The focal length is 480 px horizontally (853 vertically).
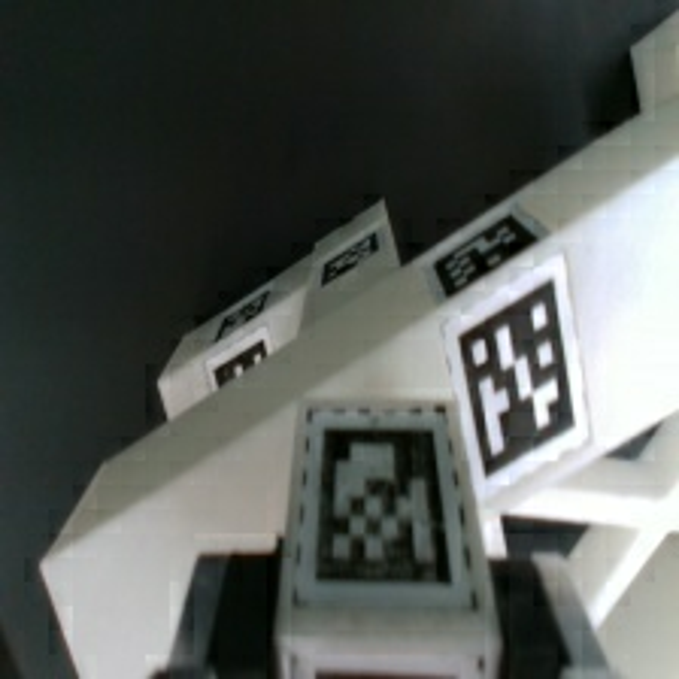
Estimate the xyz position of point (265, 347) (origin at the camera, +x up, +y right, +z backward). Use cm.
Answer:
(-0.2, -2.7, -16.6)

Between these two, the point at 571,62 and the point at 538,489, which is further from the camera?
the point at 571,62

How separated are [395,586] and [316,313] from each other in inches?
3.01

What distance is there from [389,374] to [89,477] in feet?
0.566

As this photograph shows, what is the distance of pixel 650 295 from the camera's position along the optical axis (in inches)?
3.69

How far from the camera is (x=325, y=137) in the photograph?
0.621ft

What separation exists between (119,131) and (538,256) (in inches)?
6.43

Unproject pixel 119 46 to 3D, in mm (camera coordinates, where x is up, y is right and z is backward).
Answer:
(62, -86, -185)

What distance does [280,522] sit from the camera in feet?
0.344

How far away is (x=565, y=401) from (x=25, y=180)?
0.666 ft

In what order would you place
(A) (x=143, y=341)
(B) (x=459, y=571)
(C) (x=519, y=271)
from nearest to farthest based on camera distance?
(B) (x=459, y=571) → (C) (x=519, y=271) → (A) (x=143, y=341)

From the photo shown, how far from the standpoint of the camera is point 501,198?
192mm

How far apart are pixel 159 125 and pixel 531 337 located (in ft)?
0.500

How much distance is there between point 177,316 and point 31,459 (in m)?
0.078

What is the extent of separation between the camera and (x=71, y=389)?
0.208 meters

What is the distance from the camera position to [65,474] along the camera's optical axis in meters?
0.215

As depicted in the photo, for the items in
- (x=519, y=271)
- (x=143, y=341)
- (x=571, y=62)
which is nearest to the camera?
(x=519, y=271)

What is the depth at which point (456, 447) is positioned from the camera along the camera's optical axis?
0.251 feet

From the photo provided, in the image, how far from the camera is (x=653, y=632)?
218 millimetres

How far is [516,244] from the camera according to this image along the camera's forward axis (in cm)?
9.9

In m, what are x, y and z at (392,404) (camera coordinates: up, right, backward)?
(-0.007, 0.008, -0.082)

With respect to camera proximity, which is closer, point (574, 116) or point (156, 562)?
point (156, 562)

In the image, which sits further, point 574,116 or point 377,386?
point 574,116
